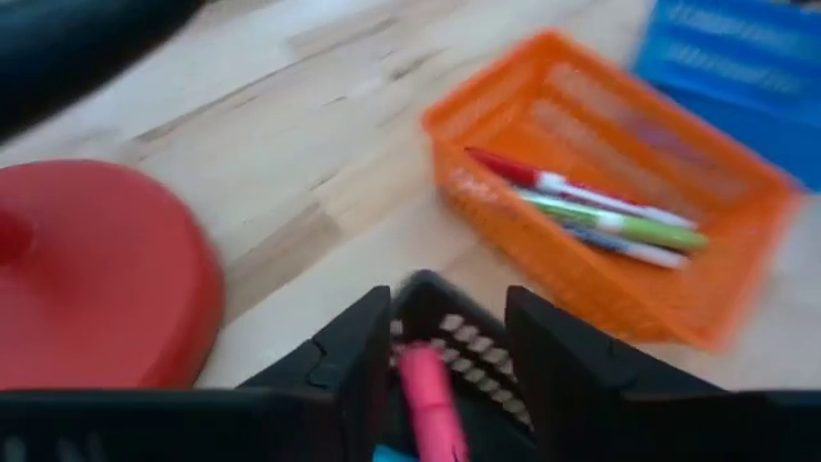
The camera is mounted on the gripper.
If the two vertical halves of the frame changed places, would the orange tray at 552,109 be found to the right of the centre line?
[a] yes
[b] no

[b] no

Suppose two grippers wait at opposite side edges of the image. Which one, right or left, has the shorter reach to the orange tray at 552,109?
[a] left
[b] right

[b] right

